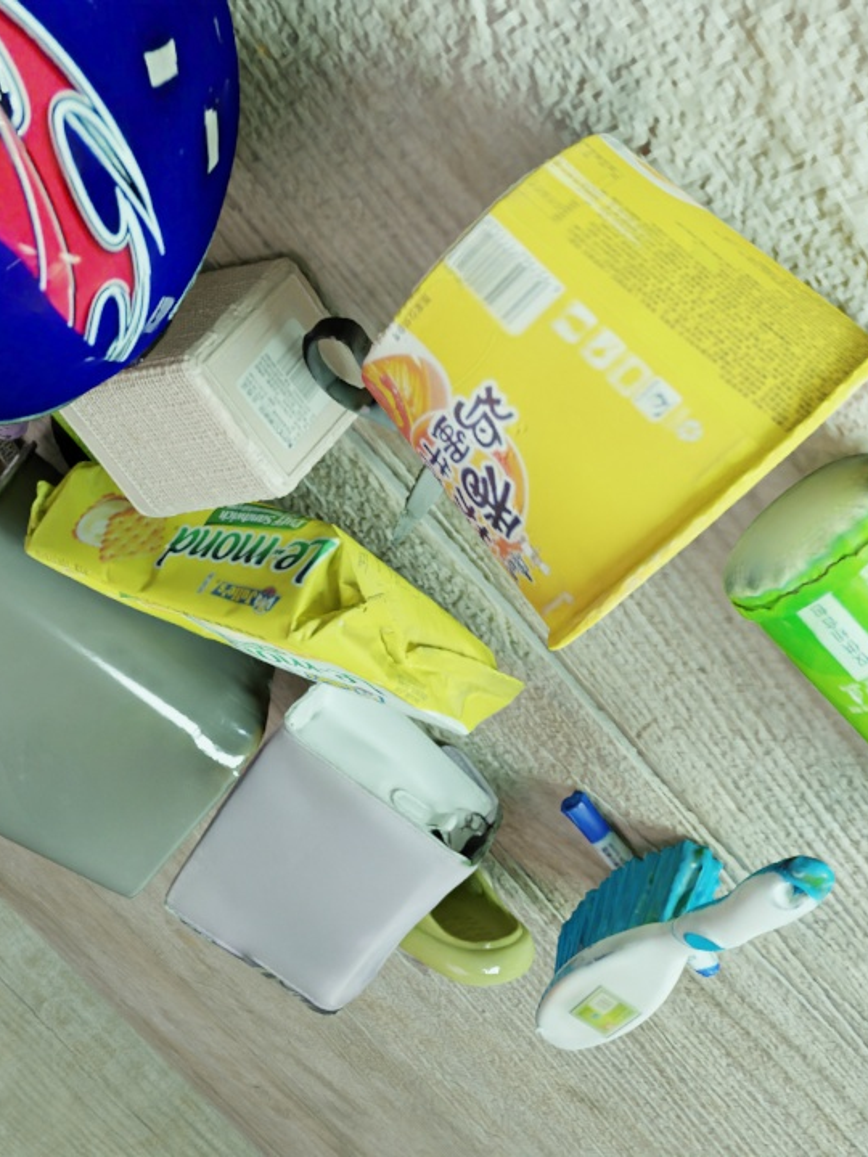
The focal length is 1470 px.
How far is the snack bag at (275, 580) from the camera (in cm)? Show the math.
Opposite edges: (39, 486), (523, 687)
True size ~ 27.4 cm
Size in pixels = sqrt((523 - 39)**2 + (687 - 486)**2) = 524 px
Distance from the camera = focal length * true size / size in pixels = 1470 * 27.4 / 524 = 76.9 cm
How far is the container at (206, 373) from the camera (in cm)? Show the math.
Opposite edges: (128, 500), (329, 309)
True size ~ 12.7 cm
Size in pixels = sqrt((329 - 128)**2 + (500 - 309)**2) = 277 px
Distance from the camera = focal length * true size / size in pixels = 1470 * 12.7 / 277 = 67.4 cm
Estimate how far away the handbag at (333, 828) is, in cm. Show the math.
Opposite edges: (414, 721), (251, 966)
True size ~ 18.6 cm
Size in pixels = sqrt((414 - 251)**2 + (966 - 721)**2) = 294 px
Distance from the camera = focal length * true size / size in pixels = 1470 * 18.6 / 294 = 93.0 cm
